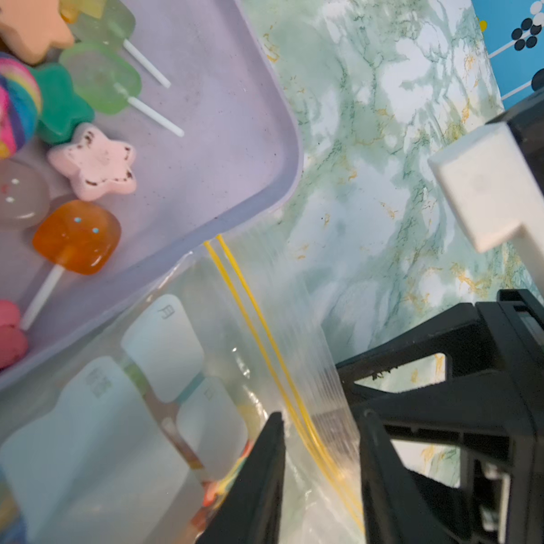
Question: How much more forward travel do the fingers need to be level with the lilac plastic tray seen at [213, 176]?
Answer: About 7.7 cm.

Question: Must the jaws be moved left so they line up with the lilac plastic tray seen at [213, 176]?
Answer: Yep.

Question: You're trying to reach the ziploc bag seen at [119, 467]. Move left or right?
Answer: Left.

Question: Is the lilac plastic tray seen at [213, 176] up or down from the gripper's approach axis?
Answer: Up.

